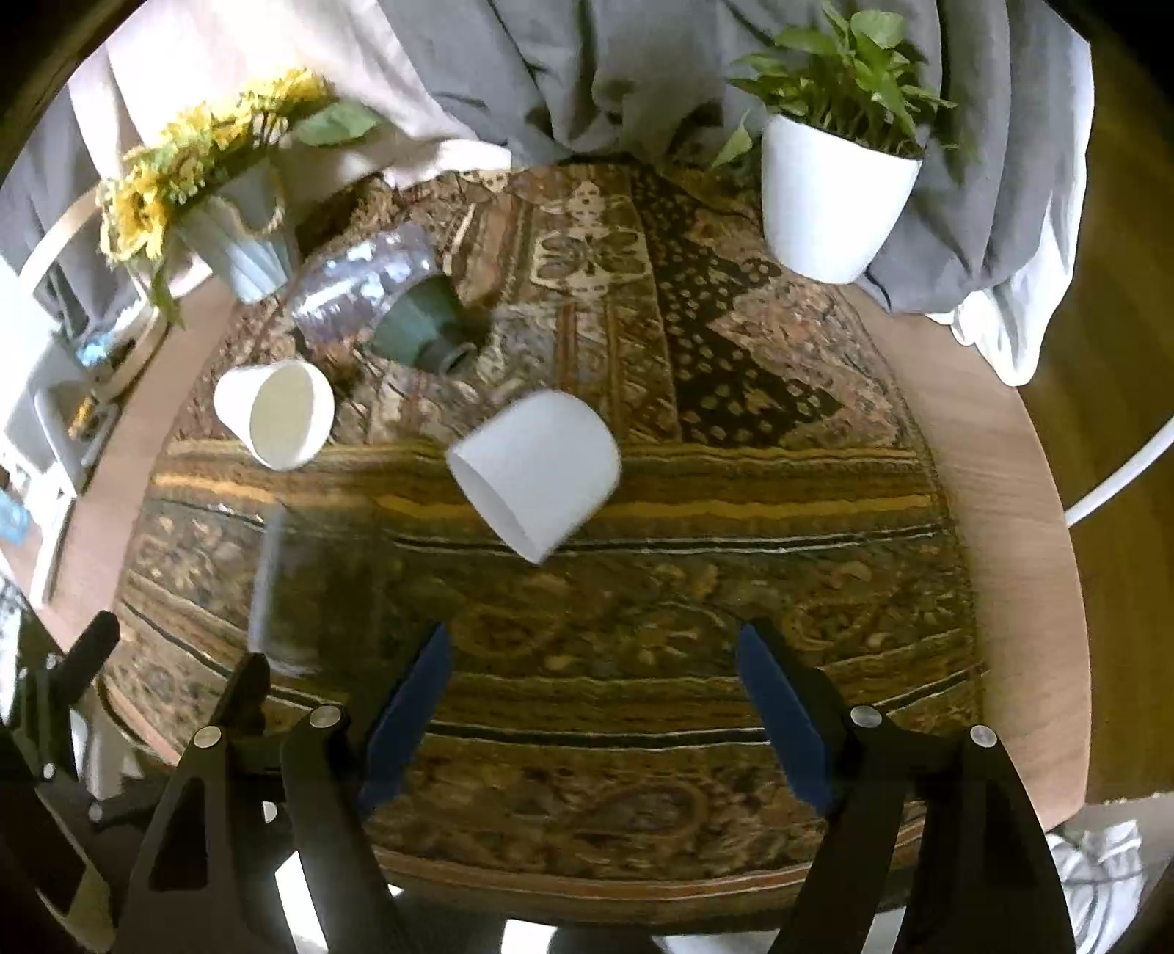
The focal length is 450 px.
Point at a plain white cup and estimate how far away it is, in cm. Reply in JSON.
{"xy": [540, 465], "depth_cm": 19.3}
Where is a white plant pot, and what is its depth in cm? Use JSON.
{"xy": [833, 197], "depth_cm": 25.4}
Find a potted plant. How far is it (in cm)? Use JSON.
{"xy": [250, 240], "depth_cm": 31.9}
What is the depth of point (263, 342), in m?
0.34
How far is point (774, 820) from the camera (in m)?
0.17
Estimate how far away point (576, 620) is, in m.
0.22
